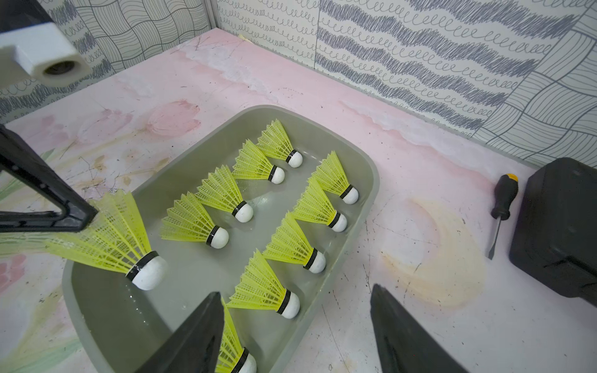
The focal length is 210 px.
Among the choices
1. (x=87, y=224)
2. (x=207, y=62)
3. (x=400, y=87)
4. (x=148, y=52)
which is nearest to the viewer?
(x=87, y=224)

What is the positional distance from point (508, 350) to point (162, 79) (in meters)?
0.754

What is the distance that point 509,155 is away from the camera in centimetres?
42.0

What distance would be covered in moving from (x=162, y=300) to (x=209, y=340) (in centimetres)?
23.2

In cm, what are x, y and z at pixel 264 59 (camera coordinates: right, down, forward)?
(-8.4, -31.6, 57.5)

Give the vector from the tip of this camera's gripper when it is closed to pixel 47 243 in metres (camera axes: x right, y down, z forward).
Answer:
(-0.178, -0.010, 0.054)

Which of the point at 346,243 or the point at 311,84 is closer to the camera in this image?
the point at 346,243

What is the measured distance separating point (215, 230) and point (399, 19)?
18.99 inches

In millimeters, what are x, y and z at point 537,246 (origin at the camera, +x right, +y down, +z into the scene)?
(302, 75, 260)

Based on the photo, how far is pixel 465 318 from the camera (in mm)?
256

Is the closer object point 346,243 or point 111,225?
point 111,225

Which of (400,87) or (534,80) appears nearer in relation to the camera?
(534,80)

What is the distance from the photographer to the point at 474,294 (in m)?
0.271

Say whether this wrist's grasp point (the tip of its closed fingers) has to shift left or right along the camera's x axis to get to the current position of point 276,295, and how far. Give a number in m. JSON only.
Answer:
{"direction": "left", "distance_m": 0.022}

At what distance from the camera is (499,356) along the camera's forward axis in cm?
23.7

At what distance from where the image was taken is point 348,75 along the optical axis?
21.07 inches

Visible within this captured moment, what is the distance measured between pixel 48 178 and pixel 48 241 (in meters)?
0.044

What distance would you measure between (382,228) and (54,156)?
1.898 feet

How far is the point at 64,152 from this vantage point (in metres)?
0.380

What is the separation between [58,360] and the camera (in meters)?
0.224

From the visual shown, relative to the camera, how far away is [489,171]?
1.254 ft

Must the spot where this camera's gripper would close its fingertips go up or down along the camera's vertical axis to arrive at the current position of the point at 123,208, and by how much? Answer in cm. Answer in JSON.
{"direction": "up", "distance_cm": 2.9}

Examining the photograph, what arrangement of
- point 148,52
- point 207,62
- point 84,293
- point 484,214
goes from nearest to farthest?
1. point 84,293
2. point 484,214
3. point 207,62
4. point 148,52

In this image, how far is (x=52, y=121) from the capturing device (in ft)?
1.390

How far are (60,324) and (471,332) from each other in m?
0.483

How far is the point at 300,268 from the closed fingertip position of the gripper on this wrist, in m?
0.192

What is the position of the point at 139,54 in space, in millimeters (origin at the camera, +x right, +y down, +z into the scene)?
(-432, -331, 577)
